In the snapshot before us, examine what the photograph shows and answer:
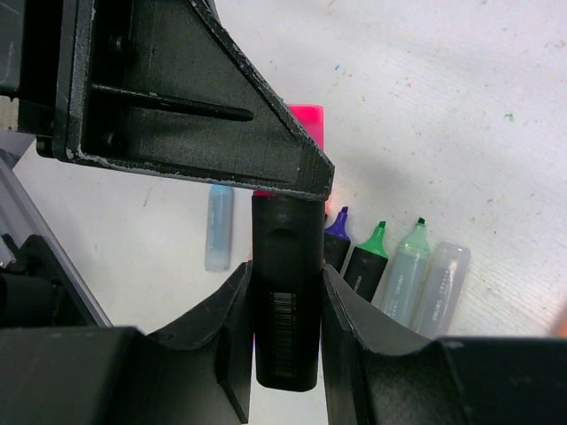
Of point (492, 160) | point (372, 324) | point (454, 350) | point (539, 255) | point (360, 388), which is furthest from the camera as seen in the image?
point (492, 160)

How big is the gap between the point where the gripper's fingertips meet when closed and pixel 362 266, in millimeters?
130

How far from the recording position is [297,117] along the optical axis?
0.398ft

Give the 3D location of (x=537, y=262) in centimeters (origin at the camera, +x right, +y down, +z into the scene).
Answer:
(16.9, 3.0, 23.6)

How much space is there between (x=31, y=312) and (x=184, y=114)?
0.348m

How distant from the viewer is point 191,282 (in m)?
0.339

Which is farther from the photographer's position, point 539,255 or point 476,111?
point 476,111

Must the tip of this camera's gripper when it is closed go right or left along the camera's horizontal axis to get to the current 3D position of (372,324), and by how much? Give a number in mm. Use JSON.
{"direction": "right", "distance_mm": 21}

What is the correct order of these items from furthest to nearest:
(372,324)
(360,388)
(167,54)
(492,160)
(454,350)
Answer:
(492,160) > (167,54) > (372,324) > (360,388) > (454,350)

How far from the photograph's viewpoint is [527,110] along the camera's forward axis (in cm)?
26.3

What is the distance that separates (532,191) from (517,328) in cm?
9.7

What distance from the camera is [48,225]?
44.6cm

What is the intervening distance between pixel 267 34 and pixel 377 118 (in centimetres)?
17.2

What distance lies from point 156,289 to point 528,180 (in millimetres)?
341

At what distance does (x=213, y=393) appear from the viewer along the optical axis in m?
0.061

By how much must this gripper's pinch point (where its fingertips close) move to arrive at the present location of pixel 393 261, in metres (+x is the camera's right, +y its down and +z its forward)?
(0.079, 0.015, 0.113)

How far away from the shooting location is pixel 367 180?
29.8 cm

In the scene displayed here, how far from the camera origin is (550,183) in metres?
0.245

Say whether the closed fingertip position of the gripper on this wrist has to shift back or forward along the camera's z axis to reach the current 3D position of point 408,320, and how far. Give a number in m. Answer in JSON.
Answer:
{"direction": "forward", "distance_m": 0.099}

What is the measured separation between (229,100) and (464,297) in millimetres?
218

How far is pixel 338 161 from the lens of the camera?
312mm

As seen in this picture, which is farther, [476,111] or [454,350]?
[476,111]

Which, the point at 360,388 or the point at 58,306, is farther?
the point at 58,306

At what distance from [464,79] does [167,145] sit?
270 millimetres

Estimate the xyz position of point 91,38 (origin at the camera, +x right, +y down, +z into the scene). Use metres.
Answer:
(-0.057, -0.051, 0.098)

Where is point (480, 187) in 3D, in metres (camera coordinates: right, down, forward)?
(0.144, -0.023, 0.262)

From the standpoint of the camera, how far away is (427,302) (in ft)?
0.801
